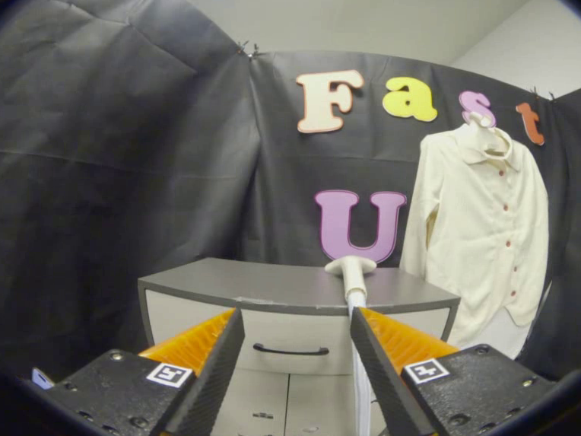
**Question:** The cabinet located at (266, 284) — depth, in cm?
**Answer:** 42.0 cm or so.

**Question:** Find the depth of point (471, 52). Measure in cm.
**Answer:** Roughly 164.0 cm.

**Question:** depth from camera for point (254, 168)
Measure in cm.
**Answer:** The camera is 82.5 cm from point (254, 168).

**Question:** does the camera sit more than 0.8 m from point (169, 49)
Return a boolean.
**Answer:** False

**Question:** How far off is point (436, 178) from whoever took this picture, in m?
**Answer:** I'd estimate 0.482 m.

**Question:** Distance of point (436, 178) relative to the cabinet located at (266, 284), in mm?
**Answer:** It's about 440 mm.

